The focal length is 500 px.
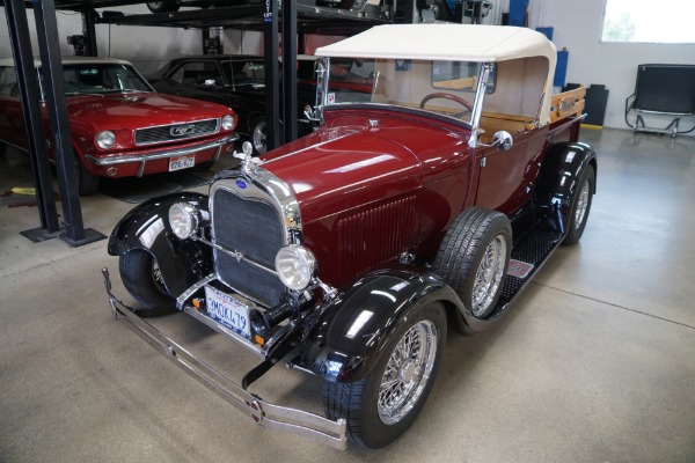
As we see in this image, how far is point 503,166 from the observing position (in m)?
3.57

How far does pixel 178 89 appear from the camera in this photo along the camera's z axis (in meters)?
8.45

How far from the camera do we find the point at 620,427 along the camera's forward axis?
2.43 metres

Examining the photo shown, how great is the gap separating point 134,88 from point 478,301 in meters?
5.92

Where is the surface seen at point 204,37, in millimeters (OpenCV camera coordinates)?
(-3433, -4655, 11898)

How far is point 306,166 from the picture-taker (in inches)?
102

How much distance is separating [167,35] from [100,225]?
25.9ft

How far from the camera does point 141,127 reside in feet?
17.6

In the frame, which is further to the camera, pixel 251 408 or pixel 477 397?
pixel 477 397

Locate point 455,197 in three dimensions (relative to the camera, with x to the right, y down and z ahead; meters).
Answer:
(0.69, -0.22, 3.17)

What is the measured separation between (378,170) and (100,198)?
4475 millimetres

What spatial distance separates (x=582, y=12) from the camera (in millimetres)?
12039

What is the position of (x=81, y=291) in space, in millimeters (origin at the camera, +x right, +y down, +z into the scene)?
(-1980, 444, 3693)

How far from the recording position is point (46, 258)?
4250 mm

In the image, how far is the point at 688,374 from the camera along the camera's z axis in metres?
2.86

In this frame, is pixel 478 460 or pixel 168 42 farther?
pixel 168 42

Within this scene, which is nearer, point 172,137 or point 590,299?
point 590,299

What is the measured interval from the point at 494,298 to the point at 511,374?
484 millimetres

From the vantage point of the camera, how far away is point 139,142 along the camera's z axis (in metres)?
5.39

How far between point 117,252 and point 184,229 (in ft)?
1.75

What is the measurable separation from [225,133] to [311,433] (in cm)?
511

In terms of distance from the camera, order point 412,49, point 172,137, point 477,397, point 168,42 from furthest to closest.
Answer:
1. point 168,42
2. point 172,137
3. point 412,49
4. point 477,397

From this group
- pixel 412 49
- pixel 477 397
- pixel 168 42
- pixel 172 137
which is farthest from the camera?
pixel 168 42
